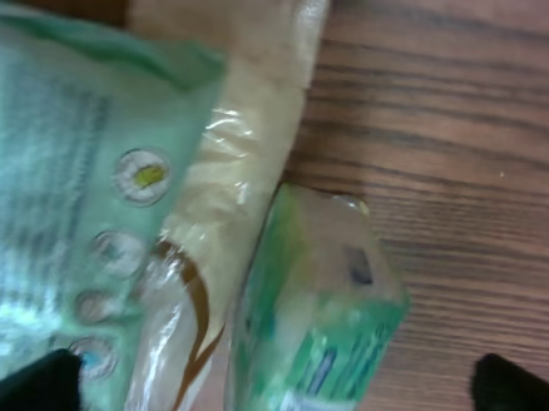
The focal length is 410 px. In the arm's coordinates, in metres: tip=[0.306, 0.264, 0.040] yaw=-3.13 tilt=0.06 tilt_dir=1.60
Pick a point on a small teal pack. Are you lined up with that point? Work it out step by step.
Small teal pack: at (324, 306)
Where the gripper would land: (285, 372)
Gap right in the image ≈ 0.007 m
Gap up in the image ≈ 0.025 m
Image right, in the arm's axes = (cos(yaw), sin(yaw)) = (cos(-3.13), sin(-3.13)) = (-1.000, -0.012)
Image up, in the arm's axes = (-sin(yaw), cos(yaw)) = (0.012, -1.000)
Move = gap right * image right + gap up * image up = 0.007 * (-1.000, -0.012) + 0.025 * (0.012, -1.000) = (-0.007, -0.025) m
Target = tip + move = (0.306, 0.264) + (-0.007, -0.025) = (0.299, 0.239) m
Length of the move = sqrt((-0.007)^2 + (-0.025)^2) = 0.026 m
Lined up (within 0.02 m)? 0.026 >= 0.02, so no
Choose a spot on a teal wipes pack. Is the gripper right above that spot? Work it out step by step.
Teal wipes pack: at (48, 110)
Where the gripper would land: (285, 372)
Gap right in the image ≈ -0.045 m
Gap up in the image ≈ 0.059 m
Image right, in the arm's axes = (cos(yaw), sin(yaw)) = (cos(-3.13), sin(-3.13)) = (-1.000, -0.012)
Image up, in the arm's axes = (-sin(yaw), cos(yaw)) = (0.012, -1.000)
Move = gap right * image right + gap up * image up = -0.045 * (-1.000, -0.012) + 0.059 * (0.012, -1.000) = (0.046, -0.058) m
Target = tip + move = (0.306, 0.264) + (0.046, -0.058) = (0.352, 0.206) m
Length of the move = sqrt(0.046^2 + (-0.058)^2) = 0.074 m
Lined up (within 0.02 m)? 0.074 >= 0.02, so no
